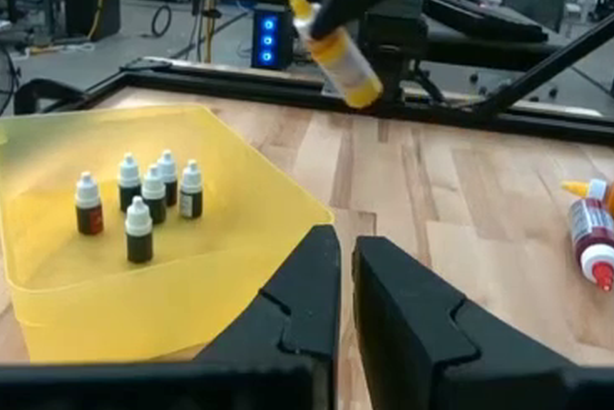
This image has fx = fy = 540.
up/down move to align with the translucent yellow plastic tray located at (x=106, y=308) (tool frame) ... down by 13.1 centimeters
the translucent yellow plastic tray lateral offset from jaws ... left by 12.3 centimeters
